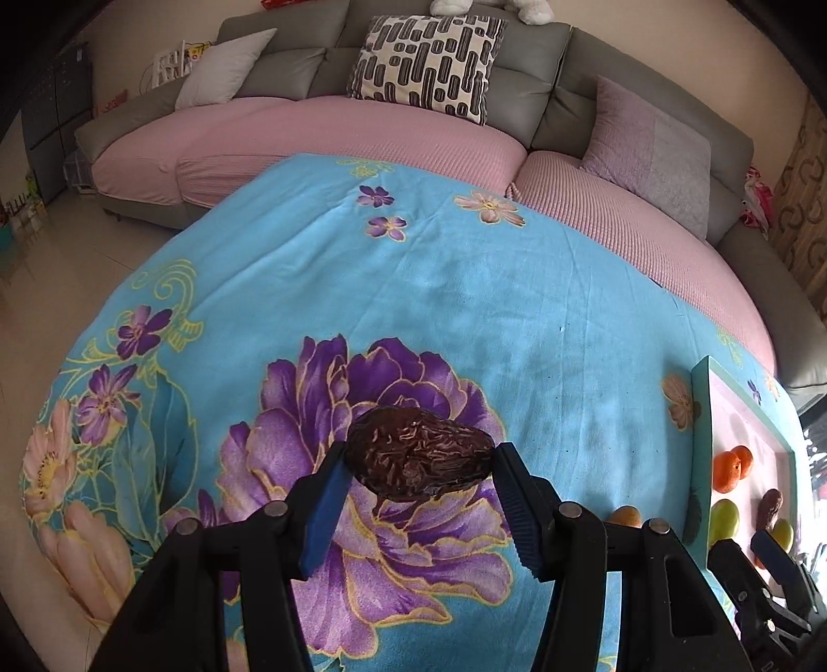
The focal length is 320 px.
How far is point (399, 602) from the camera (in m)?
0.127
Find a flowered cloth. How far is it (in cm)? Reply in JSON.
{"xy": [340, 288], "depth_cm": 23.1}
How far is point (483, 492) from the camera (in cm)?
16.7
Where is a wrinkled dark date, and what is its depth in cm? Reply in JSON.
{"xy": [403, 453], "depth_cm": 10.2}
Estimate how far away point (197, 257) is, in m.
0.216
